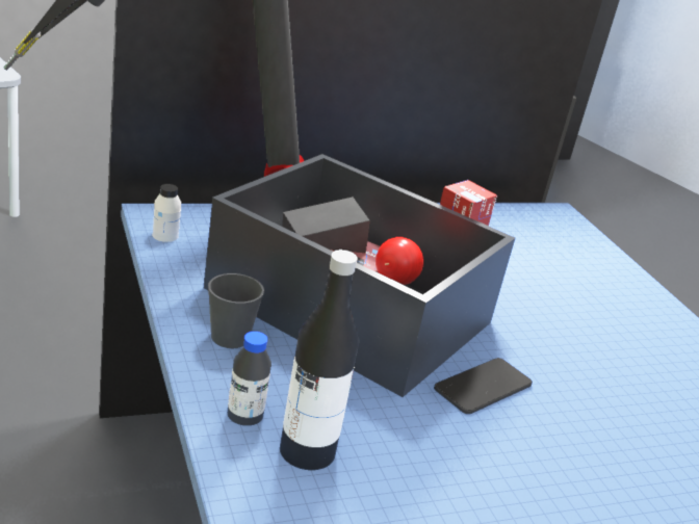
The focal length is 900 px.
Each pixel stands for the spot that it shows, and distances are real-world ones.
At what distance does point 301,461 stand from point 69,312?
1478 mm

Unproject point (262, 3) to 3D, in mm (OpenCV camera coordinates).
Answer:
(-147, -437, 1523)

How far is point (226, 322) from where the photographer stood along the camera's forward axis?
134.7 cm

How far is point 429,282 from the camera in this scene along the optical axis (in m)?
1.604

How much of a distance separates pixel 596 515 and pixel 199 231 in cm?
87.3

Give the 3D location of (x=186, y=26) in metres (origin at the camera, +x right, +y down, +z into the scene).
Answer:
(-0.308, -0.446, 1.708)

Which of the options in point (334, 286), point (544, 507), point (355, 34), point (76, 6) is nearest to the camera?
point (334, 286)

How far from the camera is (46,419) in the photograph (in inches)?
81.98

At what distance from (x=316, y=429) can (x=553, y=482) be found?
346 millimetres

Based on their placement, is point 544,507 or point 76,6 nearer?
point 544,507

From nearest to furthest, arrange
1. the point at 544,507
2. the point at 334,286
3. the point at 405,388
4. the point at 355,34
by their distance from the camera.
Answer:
the point at 334,286, the point at 544,507, the point at 405,388, the point at 355,34

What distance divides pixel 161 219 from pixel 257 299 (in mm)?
355

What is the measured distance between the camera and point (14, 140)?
2.736 m

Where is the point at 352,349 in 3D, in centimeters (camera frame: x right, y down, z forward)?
(0.3, 10.7, 109.8)

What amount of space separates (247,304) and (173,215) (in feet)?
1.150

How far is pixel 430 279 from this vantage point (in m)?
1.600

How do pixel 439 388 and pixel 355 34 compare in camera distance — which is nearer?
pixel 439 388

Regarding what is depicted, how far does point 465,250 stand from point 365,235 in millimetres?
173

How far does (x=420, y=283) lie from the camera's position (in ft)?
5.299

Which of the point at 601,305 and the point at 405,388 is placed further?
the point at 601,305

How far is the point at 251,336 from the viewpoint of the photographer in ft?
3.908

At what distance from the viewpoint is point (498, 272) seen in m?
1.491

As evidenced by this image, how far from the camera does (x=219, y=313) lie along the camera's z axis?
1.342 m
